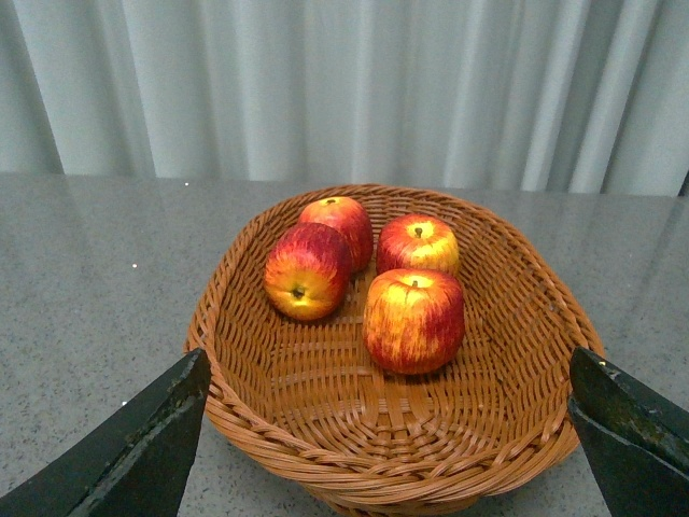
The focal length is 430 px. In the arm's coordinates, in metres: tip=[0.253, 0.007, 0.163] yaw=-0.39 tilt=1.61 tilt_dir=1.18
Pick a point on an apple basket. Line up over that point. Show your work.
Apple basket: at (379, 442)
Going straight down, the gripper lands: below the picture
Offset right in the picture: about 0.016 m
Offset up in the picture: about 0.091 m
Picture right, in the arm's axes = (cos(yaw), sin(yaw)) = (cos(-0.39), sin(-0.39)) = (0.925, -0.380)
Picture up, in the arm's axes = (-sin(yaw), cos(yaw)) = (0.380, 0.925)
Move = offset right * picture right + offset up * picture up = 0.016 * (0.925, -0.380) + 0.091 * (0.380, 0.925) = (0.049, 0.078) m
Target = tip + move = (0.253, 0.007) + (0.049, 0.078) = (0.302, 0.085) m
Length of the move = sqrt(0.049^2 + 0.078^2) = 0.092 m
Lined up to begin with (within 0.02 m)? 0.092 >= 0.02, so no
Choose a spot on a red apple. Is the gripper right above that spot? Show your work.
Red apple: at (340, 212)
Going straight down, the gripper lands: below the picture
Offset right in the picture: about -0.008 m
Offset up in the picture: about 0.267 m
Picture right, in the arm's axes = (cos(yaw), sin(yaw)) = (cos(-0.39), sin(-0.39)) = (0.925, -0.380)
Picture up, in the arm's axes = (-sin(yaw), cos(yaw)) = (0.380, 0.925)
Move = offset right * picture right + offset up * picture up = -0.008 * (0.925, -0.380) + 0.267 * (0.380, 0.925) = (0.094, 0.250) m
Target = tip + move = (0.253, 0.007) + (0.094, 0.250) = (0.347, 0.257) m
Length of the move = sqrt(0.094^2 + 0.250^2) = 0.267 m
Lined up (within 0.02 m)? 0.267 >= 0.02, so no
